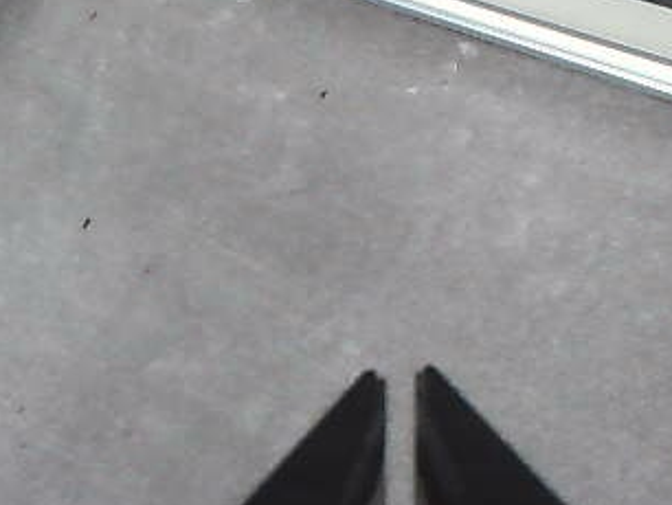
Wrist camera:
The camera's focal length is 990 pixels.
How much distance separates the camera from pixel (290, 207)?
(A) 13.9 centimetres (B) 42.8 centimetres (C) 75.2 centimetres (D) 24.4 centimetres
(B)
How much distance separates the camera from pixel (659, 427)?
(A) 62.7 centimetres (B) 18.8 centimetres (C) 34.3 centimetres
(C)
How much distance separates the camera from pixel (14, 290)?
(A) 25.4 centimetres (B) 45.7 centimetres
(B)
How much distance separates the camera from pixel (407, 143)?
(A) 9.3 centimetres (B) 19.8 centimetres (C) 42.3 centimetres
(C)
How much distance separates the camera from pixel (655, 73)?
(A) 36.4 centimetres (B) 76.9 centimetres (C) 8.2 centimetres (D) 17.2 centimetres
(A)
